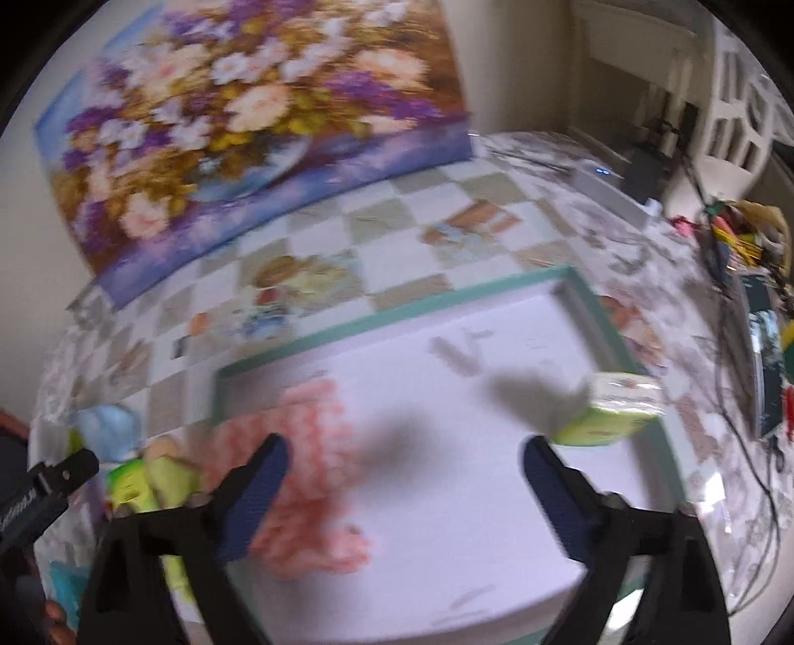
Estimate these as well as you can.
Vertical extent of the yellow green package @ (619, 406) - 6.7 centimeters.
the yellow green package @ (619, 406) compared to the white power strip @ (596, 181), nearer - The yellow green package.
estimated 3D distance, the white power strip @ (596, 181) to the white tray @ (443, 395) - 31.3 centimeters.
